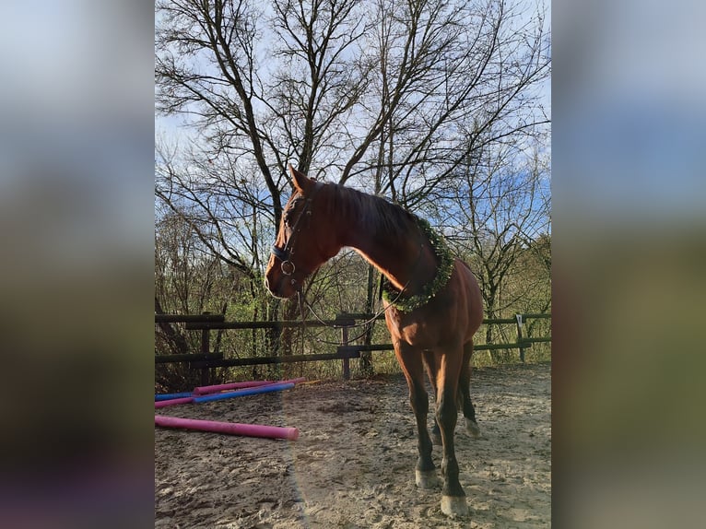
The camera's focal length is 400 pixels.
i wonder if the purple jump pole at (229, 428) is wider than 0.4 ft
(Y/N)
N
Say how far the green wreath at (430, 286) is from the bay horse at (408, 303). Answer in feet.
~0.5 ft
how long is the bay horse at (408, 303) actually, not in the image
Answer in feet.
~7.2 ft
